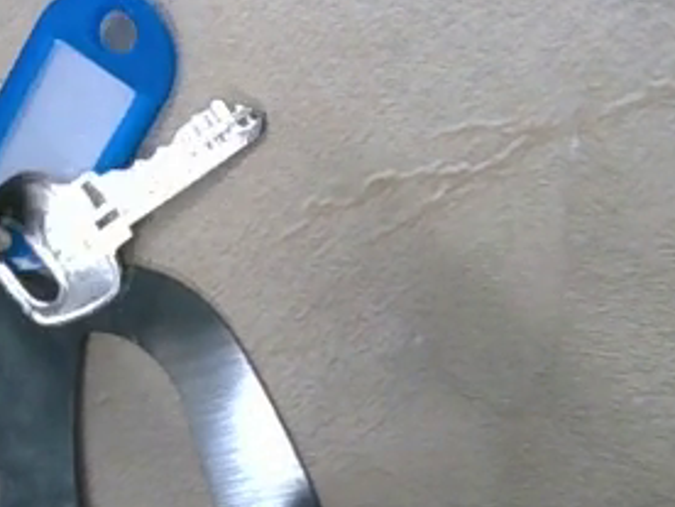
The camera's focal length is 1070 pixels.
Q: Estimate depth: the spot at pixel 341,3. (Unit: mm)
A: 153
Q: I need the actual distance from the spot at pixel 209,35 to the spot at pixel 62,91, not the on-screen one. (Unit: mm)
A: 27
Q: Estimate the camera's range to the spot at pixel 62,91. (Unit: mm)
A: 172
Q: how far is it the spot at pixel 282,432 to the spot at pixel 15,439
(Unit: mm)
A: 56
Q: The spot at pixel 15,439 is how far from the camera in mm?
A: 190
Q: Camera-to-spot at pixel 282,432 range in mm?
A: 165
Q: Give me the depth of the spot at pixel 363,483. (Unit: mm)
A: 160
